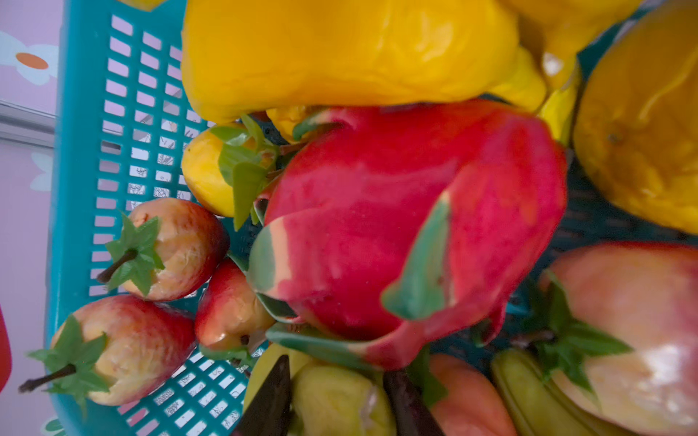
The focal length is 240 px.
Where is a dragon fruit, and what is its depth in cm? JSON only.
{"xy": [469, 177], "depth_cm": 5.8}
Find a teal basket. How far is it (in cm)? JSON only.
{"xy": [129, 123], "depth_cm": 15.0}
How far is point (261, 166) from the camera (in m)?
0.115
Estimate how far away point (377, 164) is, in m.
0.065
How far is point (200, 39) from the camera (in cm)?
7.2
